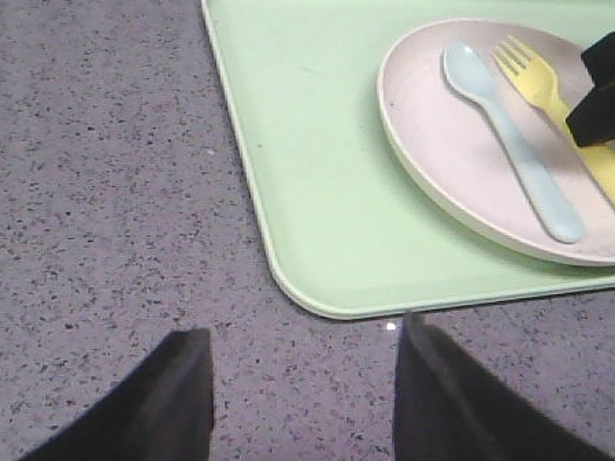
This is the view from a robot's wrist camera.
1. Please determine how far apart the table near (30, 163) and the point at (496, 431) are. Round it.
30 cm
